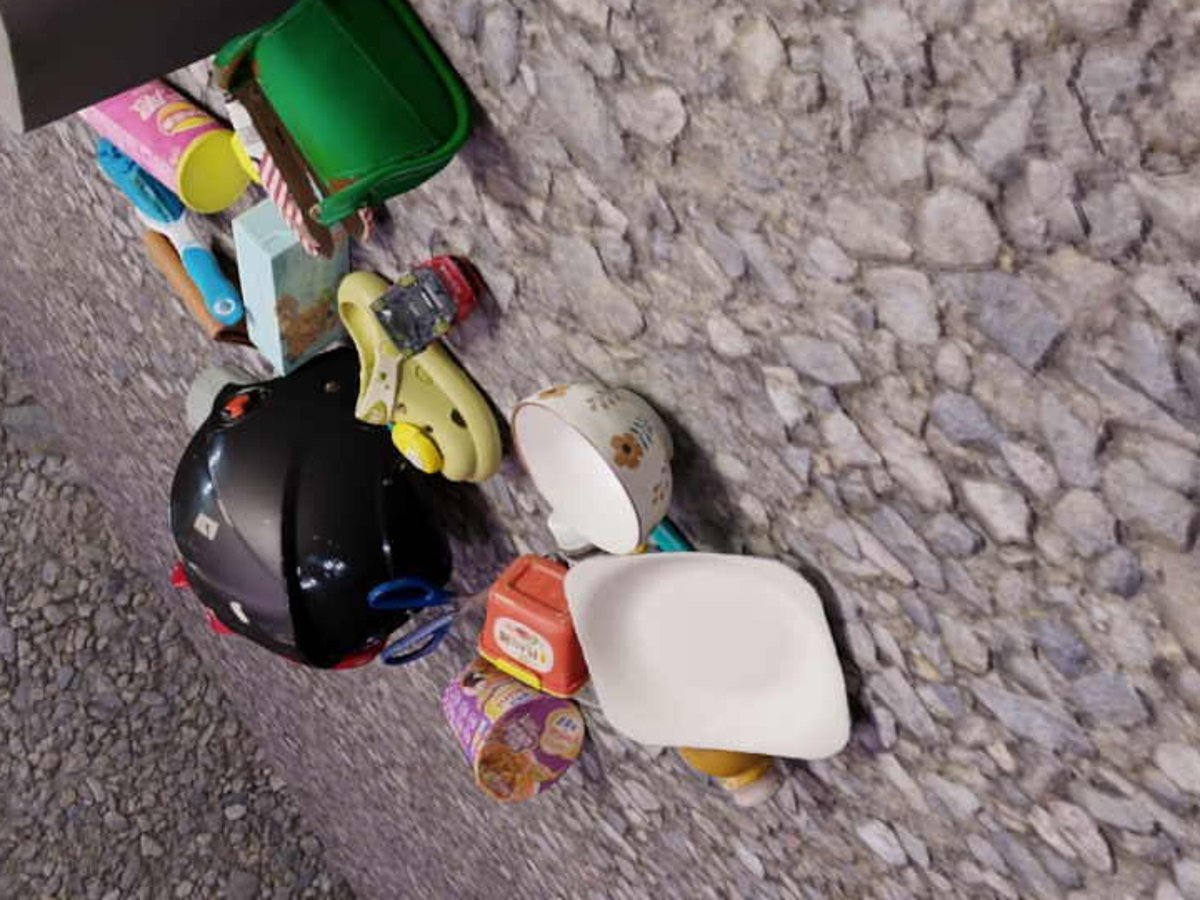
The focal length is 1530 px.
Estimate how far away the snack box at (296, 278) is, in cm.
121.3
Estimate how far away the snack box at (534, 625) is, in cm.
118.4
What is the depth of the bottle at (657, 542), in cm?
110.6
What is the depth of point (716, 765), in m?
1.001
